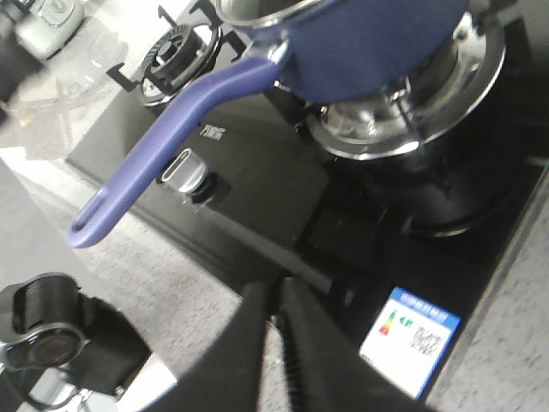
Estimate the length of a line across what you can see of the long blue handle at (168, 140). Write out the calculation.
Physical span: about 16.5 cm
Endpoints: (68, 232), (262, 55)
Span in the image = sqrt((262 - 68)^2 + (232 - 55)^2) = 263 px
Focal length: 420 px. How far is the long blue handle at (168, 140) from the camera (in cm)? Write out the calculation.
Depth = focal length * physical span / span in the image = 420 * 16.5 / 263 = 26.3 cm
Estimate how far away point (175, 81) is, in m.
0.651
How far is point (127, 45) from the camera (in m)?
0.924
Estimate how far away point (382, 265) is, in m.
0.299
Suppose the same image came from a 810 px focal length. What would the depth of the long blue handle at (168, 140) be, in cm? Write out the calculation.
Depth = focal length * physical span / span in the image = 810 * 16.5 / 263 = 50.8 cm
